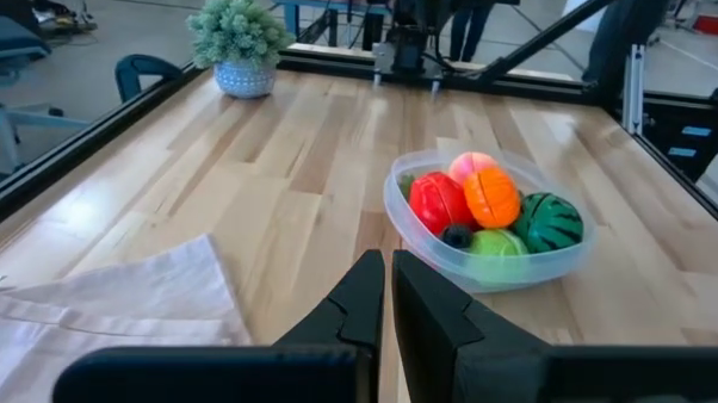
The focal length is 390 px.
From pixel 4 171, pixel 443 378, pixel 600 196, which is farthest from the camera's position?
pixel 4 171

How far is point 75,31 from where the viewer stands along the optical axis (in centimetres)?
351.0

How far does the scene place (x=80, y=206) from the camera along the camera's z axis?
14.59 inches

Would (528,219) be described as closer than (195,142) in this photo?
Yes

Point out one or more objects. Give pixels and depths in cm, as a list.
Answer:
- dark berry (457,236): 31.5 cm

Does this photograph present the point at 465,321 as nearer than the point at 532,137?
Yes

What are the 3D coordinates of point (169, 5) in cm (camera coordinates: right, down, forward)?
(-228.9, -237.5, 464.6)

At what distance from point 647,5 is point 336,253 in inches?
26.33

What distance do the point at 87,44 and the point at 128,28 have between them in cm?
60.6

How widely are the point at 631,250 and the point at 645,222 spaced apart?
0.218 feet

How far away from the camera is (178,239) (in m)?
0.346

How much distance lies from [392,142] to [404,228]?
0.226 meters

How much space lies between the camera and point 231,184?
42.3cm

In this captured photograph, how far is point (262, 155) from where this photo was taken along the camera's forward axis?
479 millimetres

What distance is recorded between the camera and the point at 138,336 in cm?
25.7

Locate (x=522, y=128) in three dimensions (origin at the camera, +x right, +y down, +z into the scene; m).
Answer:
(0.260, -0.117, 0.613)

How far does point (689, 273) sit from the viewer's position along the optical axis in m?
0.363

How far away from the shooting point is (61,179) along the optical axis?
1.324ft
